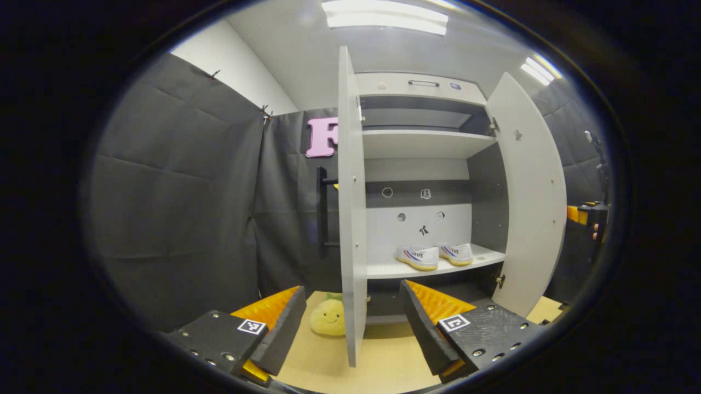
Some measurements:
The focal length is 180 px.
i need the depth for the spot at pixel column 312, row 260
I'd estimate 101.8 cm.
How much distance separates the camera from the shoe cabinet located at column 427, row 145?
59.3 cm, roughly.
Which has the larger distance to the camera, the spot at pixel column 299, row 112 or the spot at pixel column 371, row 88?
I think the spot at pixel column 299, row 112.
Measure the yellow plush toy located at column 328, row 317 to the spot at pixel column 299, row 112, straight line.
~146.7 cm
Estimate the camera's range to the yellow plush toy located at column 328, row 317.
About 56.9 cm.
The shoe cabinet located at column 427, row 145 from the spot at pixel column 277, row 290, distance?
Somewhere around 130.9 cm.
Pick the nearer of the spot at pixel column 261, row 135 and the spot at pixel column 242, row 125.
Pretty sure it's the spot at pixel column 242, row 125.
How far away does the spot at pixel column 277, row 290 sit from the point where this was shot?
That's 99.5 cm.
